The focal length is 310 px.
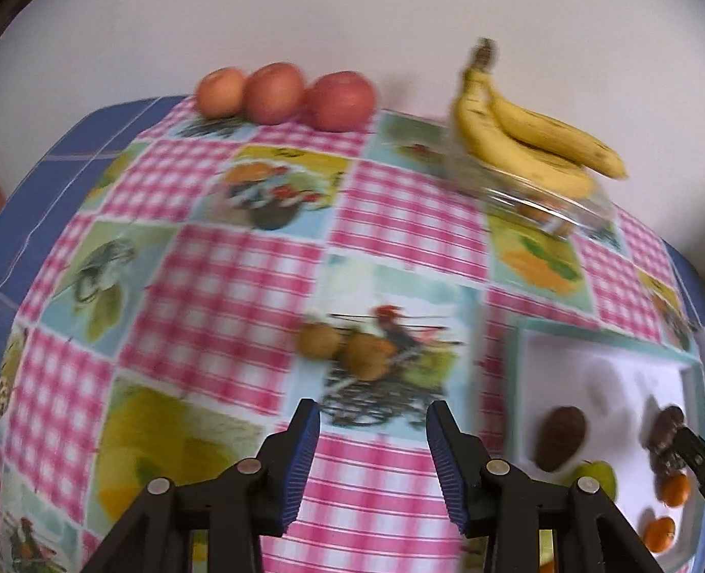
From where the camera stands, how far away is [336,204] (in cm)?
25.5

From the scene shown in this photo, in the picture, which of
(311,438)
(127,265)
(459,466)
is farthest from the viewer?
(127,265)

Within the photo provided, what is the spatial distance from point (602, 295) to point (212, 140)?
44.3 centimetres

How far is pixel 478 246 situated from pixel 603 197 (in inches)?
6.88

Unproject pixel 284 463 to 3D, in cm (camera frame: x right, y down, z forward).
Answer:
(-1.8, 4.4, 6.9)

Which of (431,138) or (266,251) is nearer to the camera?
(266,251)

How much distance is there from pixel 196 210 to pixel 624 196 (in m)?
0.568

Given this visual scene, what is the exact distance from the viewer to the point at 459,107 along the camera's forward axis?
0.741 feet

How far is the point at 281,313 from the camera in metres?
0.203

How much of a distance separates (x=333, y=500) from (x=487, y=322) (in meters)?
0.160

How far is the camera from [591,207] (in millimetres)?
233

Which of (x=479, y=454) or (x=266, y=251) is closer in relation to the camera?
(x=479, y=454)

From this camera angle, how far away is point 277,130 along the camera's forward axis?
1.067 feet

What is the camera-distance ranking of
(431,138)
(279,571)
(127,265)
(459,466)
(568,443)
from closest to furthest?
(459,466), (279,571), (568,443), (127,265), (431,138)

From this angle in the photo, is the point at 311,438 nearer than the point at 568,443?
Yes

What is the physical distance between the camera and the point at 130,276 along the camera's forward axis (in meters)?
0.207

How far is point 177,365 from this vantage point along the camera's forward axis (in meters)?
0.177

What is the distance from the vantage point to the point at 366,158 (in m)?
0.303

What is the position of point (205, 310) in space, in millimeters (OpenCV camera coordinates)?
(-102, 14, 199)

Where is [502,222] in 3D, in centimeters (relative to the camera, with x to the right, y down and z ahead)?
(14.2, -6.5, 27.3)

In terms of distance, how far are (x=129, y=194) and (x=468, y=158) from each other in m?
0.322

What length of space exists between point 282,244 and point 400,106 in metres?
0.276

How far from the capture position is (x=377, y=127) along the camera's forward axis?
34.4cm
